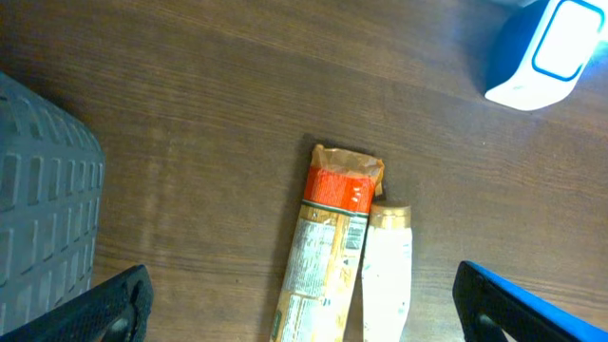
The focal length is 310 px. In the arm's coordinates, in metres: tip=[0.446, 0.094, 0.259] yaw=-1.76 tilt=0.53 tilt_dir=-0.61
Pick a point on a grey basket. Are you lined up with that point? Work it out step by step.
Grey basket: pixel (51, 155)
Where the gripper would land: (250, 205)
Offset right in the picture ≈ -0.130 m
Offset up in the picture ≈ 0.043 m
Picture right, in the arm's axes = (cos(yaw), sin(yaw)) = (cos(-1.76), sin(-1.76)) = (-0.188, -0.982)
Picture up, in the arm's axes = (-sin(yaw), cos(yaw)) = (0.982, -0.188)
Move = offset right · picture right + offset up · picture up = -0.130 · (-0.188, -0.982) + 0.043 · (0.982, -0.188) = (0.067, 0.120) m
New position = tip + move = (0.446, 0.094) + (0.067, 0.120) = (0.513, 0.214) m
Distance to move = √(0.067² + 0.120²) = 0.137 m
Lined up (within 0.02 m)? 0.137 ≥ 0.02, so no
